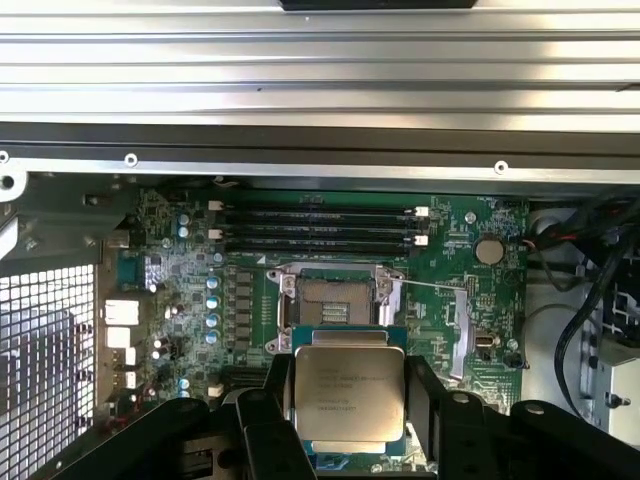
Query: Need the farther of point (104, 83) and the cpu seen at (350, 395) from the camera. Reply in plain English.
Result: Point (104, 83) is the more distant one.
Query: Distance, point (261, 440) to the cpu seen at (350, 395)? Reply in plain English.
Result: Best guess: 60 millimeters.
Query: Of point (119, 445) and point (250, 195), which one is farther from the camera? Reply in plain English.
Result: Point (250, 195).
Query: What depth does the camera see point (127, 215) at? Reply in plain English.
Result: Estimated at 295 millimeters.
Query: Estimate how far from the lens point (486, 350) is. Reply in plain English.
Result: About 289 millimeters.
Query: Which is closest to the camera between point (261, 440) and point (578, 218)? Reply in plain English.
Result: point (261, 440)
